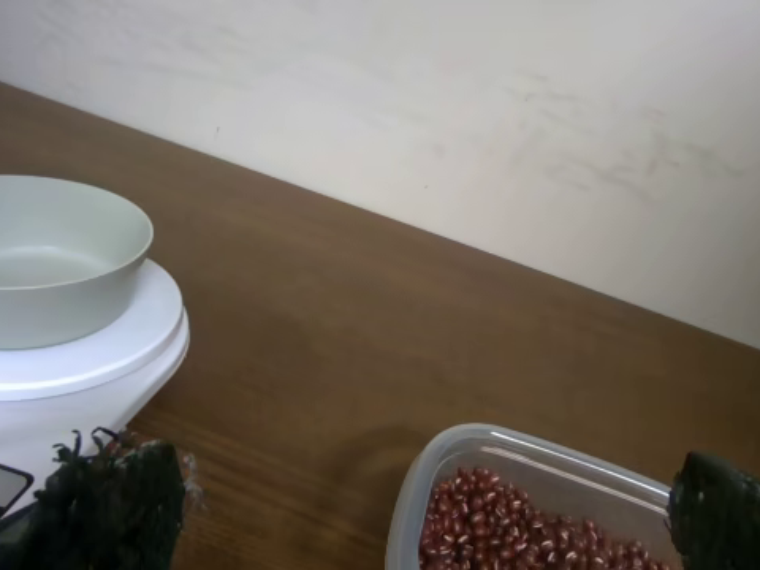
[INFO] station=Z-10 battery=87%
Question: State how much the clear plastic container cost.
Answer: Can't tell from the photo

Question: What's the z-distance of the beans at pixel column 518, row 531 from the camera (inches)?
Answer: 9.4 in.

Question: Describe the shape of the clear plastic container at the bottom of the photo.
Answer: Rectangular with rounded corners

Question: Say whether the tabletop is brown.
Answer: Yes, the tabletop is brown.

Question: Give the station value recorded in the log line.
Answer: Z-10

